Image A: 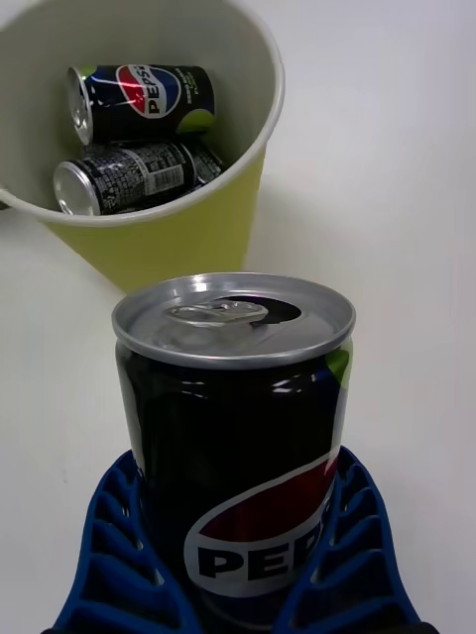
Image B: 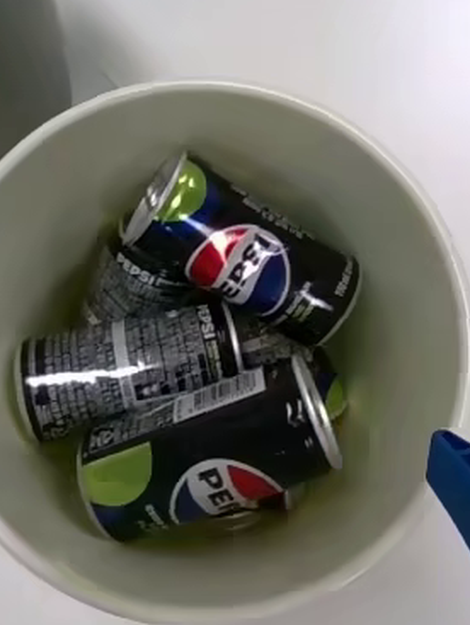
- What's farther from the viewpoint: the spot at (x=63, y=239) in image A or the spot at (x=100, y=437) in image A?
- The spot at (x=100, y=437) in image A.
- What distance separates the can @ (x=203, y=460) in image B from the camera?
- Roughly 0.280 metres.
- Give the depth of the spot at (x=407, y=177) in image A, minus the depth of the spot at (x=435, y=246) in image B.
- 0.197 metres.
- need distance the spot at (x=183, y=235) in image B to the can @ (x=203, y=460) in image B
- Roughly 0.097 metres.
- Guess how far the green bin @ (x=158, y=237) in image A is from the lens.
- Roughly 0.243 metres.
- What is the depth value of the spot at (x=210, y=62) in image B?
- Roughly 0.529 metres.
